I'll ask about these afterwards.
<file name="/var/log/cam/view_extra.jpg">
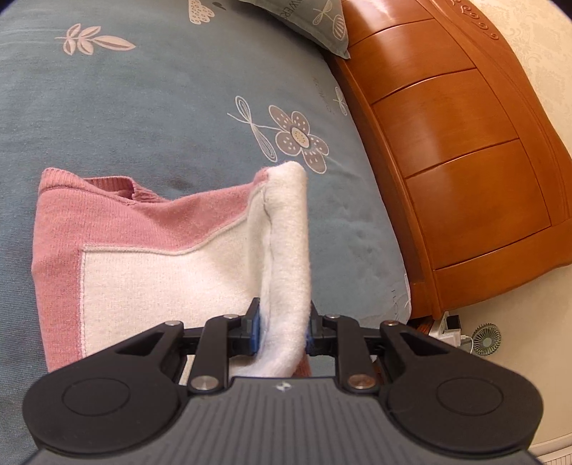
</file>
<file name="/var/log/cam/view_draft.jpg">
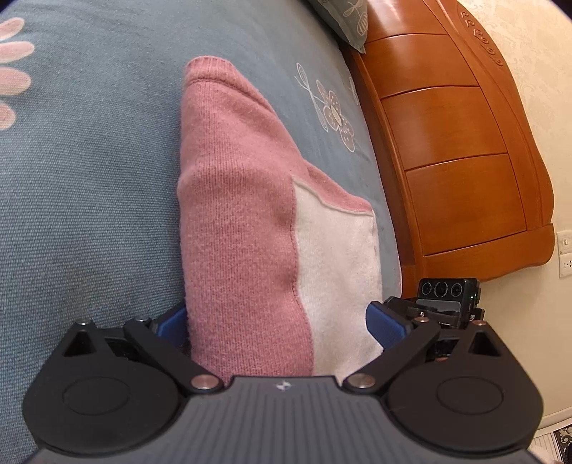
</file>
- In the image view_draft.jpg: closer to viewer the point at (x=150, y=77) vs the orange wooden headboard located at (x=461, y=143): The point at (x=150, y=77)
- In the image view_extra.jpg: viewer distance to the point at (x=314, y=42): 0.769 m
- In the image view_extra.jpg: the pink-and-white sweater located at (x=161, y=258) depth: 0.163 m
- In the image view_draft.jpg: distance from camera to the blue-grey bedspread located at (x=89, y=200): 0.099 m
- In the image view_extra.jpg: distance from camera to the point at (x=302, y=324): 0.110 m
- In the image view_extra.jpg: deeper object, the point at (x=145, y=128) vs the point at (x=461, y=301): The point at (x=461, y=301)
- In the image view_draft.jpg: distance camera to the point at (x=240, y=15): 0.241 m
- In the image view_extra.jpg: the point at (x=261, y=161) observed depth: 0.380 m
